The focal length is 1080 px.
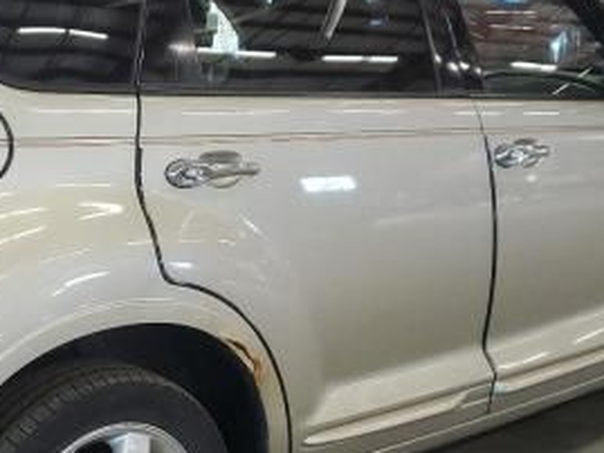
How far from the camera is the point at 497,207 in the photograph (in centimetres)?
278

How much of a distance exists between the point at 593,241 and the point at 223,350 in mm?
1355

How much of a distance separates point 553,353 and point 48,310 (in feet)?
5.40

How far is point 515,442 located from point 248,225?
5.65ft

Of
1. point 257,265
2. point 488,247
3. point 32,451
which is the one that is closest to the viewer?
point 32,451

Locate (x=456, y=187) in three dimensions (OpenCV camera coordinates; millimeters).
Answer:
(362, -91, 2669)

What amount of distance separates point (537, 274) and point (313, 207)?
0.88 metres

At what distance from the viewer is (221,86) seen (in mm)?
2234

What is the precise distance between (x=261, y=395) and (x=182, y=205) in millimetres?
453

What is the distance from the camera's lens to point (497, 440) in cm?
359

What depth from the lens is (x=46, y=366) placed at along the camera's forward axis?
196cm

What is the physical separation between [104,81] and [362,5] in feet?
2.58

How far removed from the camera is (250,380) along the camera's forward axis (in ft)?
7.37

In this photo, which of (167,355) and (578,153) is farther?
(578,153)

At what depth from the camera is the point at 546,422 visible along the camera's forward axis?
3.77 metres

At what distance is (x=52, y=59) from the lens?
6.49ft

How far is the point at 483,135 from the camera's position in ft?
9.04

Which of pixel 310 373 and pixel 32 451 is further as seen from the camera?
pixel 310 373

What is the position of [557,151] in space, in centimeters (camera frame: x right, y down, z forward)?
(66, -19, 298)

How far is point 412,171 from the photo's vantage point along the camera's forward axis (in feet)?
8.40

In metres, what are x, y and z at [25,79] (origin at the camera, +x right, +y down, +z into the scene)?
(-0.50, -0.27, 1.93)

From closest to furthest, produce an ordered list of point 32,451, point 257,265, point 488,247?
point 32,451 < point 257,265 < point 488,247

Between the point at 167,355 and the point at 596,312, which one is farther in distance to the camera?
the point at 596,312
